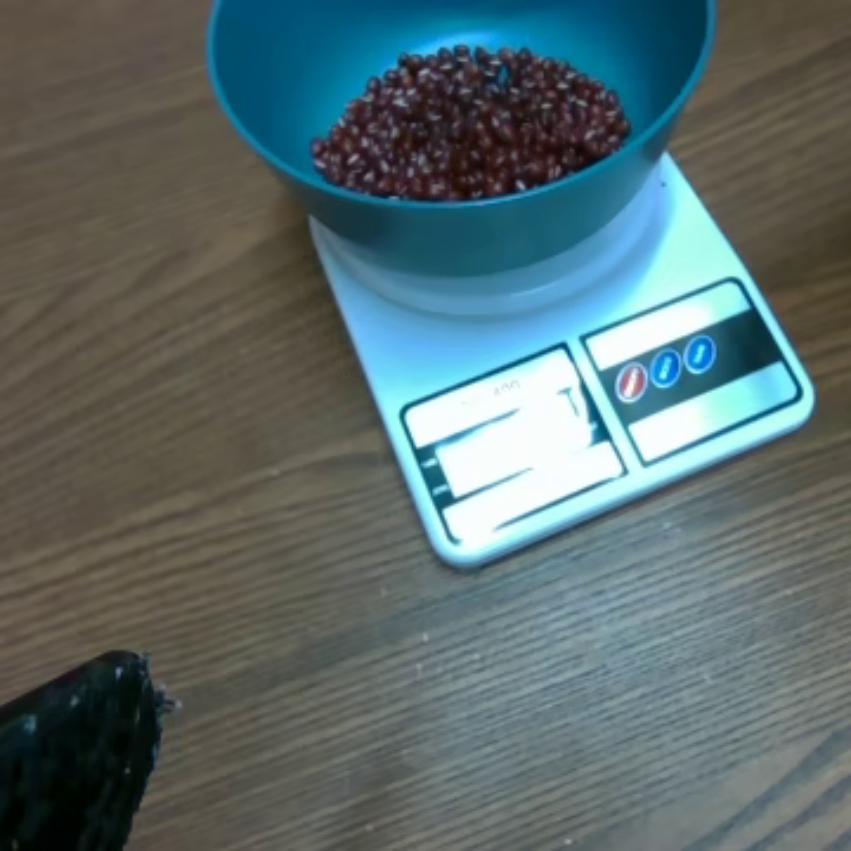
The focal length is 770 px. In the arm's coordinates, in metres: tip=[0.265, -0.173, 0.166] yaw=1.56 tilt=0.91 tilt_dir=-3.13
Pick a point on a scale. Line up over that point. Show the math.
Scale: at (585, 374)
Spot straight below the gripper: (544, 764)
Error right in the picture ≈ 0.016 m
Error up in the picture ≈ 0.133 m
Picture right, in the arm's axes = (cos(yaw), sin(yaw)) = (cos(1.56), sin(1.56)) = (0.011, 1.000)
Picture up, in the arm's axes = (-sin(yaw), cos(yaw)) = (-1.000, 0.011)
Move = error right · picture right + error up · picture up = 0.016 · (0.011, 1.000) + 0.133 · (-1.000, 0.011) = (-0.133, 0.017) m
New position = tip + move = (0.265, -0.173) + (-0.133, 0.017) = (0.132, -0.156) m
Distance to move = √((-0.133)² + 0.017²) = 0.134 m
Lined up before the move (within 0.02 m)? 0.134 ≥ 0.02, so no
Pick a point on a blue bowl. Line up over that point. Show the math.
Blue bowl: at (296, 48)
Spot straight below the gripper: (544, 764)
Error right in the picture ≈ -0.093 m
Error up in the picture ≈ 0.243 m
Picture right, in the arm's axes = (cos(yaw), sin(yaw)) = (cos(1.56), sin(1.56)) = (0.011, 1.000)
Picture up, in the arm's axes = (-sin(yaw), cos(yaw)) = (-1.000, 0.011)
Move = error right · picture right + error up · picture up = -0.093 · (0.011, 1.000) + 0.243 · (-1.000, 0.011) = (-0.244, -0.090) m
New position = tip + move = (0.265, -0.173) + (-0.244, -0.090) = (0.021, -0.263) m
Distance to move = √((-0.244)² + (-0.090)²) = 0.260 m
Lined up before the move (within 0.02 m)? 0.260 ≥ 0.02, so no
